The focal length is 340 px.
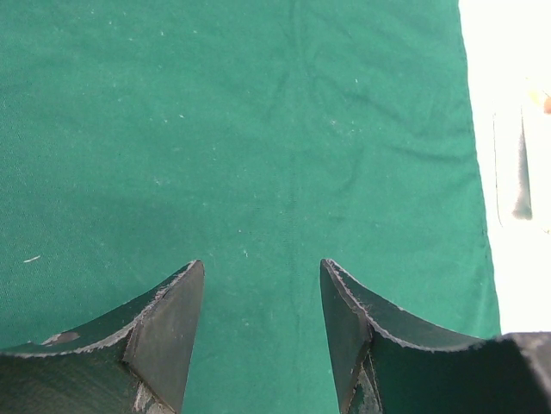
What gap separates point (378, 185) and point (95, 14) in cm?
27.1

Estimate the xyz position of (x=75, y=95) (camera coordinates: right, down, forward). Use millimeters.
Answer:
(-129, -72, 208)

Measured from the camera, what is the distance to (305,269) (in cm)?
27.3

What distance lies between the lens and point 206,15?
0.876ft

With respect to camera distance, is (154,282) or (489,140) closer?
(154,282)

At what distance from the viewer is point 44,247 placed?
187mm

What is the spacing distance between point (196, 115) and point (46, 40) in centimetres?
9.9

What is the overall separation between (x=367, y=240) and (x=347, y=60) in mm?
184

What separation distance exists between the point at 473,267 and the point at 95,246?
0.396 m

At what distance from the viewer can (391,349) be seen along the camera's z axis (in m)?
0.062

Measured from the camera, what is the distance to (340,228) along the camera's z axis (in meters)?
0.300

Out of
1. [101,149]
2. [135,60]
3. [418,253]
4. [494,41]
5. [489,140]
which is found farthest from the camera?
[494,41]

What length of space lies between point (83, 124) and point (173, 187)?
0.217 feet

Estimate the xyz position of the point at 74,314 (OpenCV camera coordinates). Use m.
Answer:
(-0.118, 0.059, 0.189)

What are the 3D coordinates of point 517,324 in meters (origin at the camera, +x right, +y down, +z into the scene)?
(0.308, 0.149, 0.432)

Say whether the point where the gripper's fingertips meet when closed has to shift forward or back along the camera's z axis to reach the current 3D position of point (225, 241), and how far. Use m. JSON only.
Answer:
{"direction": "forward", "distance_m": 0.094}

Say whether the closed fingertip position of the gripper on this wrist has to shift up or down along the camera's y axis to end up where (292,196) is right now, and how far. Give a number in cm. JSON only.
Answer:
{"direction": "up", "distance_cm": 3.6}

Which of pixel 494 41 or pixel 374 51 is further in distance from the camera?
pixel 494 41

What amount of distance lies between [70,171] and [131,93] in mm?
67

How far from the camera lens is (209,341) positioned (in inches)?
8.85

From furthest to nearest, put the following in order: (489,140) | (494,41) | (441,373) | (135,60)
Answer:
(494,41), (489,140), (135,60), (441,373)

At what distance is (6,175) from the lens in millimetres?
184

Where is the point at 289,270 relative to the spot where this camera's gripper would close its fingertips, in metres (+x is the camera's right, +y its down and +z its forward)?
(0.015, 0.023, 0.118)

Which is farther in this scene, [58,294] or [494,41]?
[494,41]

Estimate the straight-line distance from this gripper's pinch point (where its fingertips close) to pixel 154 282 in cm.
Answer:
10.0

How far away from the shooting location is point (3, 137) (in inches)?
7.31

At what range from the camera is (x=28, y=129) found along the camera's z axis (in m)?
0.193
